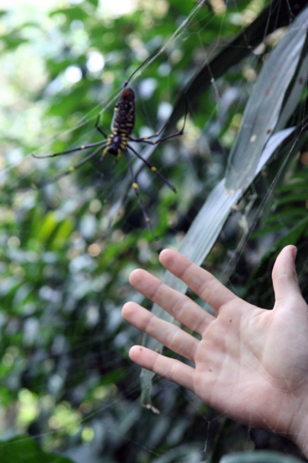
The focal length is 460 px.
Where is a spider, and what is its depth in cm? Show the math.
Position in the image: (122, 142)
Edge pixels: (148, 57), (152, 234)
Apparent span = √((152 − 148)² + (234 − 57)²) = 177 px
Actual span ≈ 15.0 cm
Depth = focal length × actual span ÷ apparent span = 460 × 15.0 ÷ 177 = 39.0 cm
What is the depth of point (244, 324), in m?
0.339
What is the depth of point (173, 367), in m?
0.358
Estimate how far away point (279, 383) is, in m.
0.310
